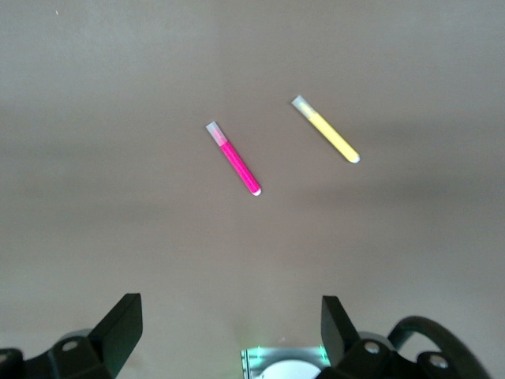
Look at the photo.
sideways and vertical correction to aim the gripper at the yellow pen at 301,103? Tell me briefly. Answer: You'd go 7.9 cm right and 15.1 cm up.
In a straight line, how far is the magenta pen at 229,150 from the fingertips? Tell me briefly. Answer: It measures 32.2 cm.
Is the gripper going to be short of the yellow pen at 301,103 even after moving 70 cm in the direction it points? (yes/no) Answer: No.
